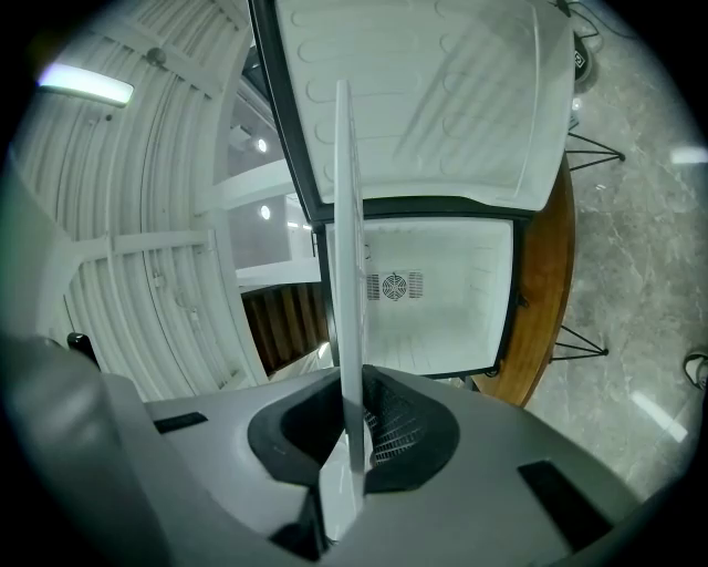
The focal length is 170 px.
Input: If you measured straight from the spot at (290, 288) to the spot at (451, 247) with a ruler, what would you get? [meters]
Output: 2.372
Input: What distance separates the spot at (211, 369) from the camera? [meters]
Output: 1.403
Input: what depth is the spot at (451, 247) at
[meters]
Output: 0.496
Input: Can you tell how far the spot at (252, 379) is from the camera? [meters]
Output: 1.729
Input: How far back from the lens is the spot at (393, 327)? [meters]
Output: 0.574
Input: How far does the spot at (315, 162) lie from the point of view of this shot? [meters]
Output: 0.214
